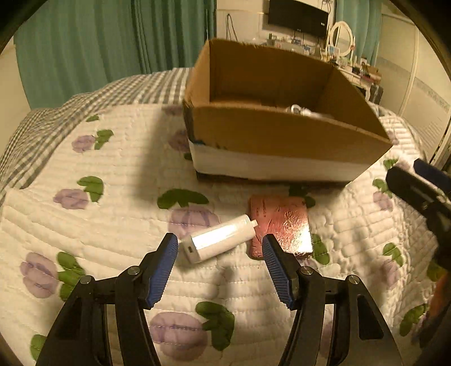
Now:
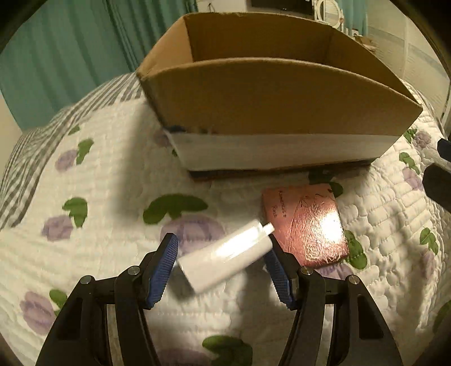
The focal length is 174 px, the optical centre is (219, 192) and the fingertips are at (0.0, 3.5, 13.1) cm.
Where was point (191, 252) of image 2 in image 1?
[193, 234]
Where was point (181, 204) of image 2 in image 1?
[189, 197]
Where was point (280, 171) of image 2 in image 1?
[266, 182]
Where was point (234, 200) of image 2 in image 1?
[229, 200]
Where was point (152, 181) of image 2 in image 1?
[166, 176]
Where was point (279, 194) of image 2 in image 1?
[262, 200]
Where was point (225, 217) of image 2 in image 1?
[220, 211]
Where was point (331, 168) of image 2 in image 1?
[309, 185]
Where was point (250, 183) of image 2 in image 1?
[242, 189]
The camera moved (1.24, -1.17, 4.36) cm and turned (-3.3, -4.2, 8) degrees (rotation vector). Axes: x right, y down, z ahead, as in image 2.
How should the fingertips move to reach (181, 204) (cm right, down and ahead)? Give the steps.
Same point in image 1: (189, 197)
Lens distortion: small
Without the rotation = (189, 197) rotated by (3.3, 4.2, -8) degrees = (202, 190)
Disparity in x = 202 - 181 = 21 px
Pixels from centre = 202 - 219 = -17 px
Depth = (focal length * move right - pixels from centre * move ahead) / disparity = (174 * 1.24 - (-17) * 4.36) / 21 = (215.76 - (-74.12)) / 21 = 289.88 / 21 = 13.8 cm
Right of the camera = (x - centre x) * depth / focal length = (181 - 219) * 13.8 / 174 = -3.0 cm
Down from the camera = (y - centre y) * depth / focal length = (204 - 192) * 13.8 / 174 = 1.0 cm
Offset = (right, down, depth) - fingertips = (-3.0, 1.0, 13.8) - (0.0, 3.5, 13.1) = (-3.0, -2.5, 0.7) cm
Between the fingers? no
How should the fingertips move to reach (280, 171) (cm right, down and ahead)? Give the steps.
Same point in image 1: (266, 182)
Lens distortion: small
Without the rotation = (266, 182) rotated by (3.3, 4.2, -8) degrees = (278, 164)
Disparity in y = 164 - 171 = -7 px, too small to triangulate
Estimated depth: about 15.8 cm
Right of the camera: about 5.8 cm
Down from the camera: about -2.1 cm
Offset = (right, down, depth) - fingertips = (5.8, -2.1, 15.8) - (0.0, 3.5, 13.1) = (5.8, -5.6, 2.7) cm
Between the fingers? no
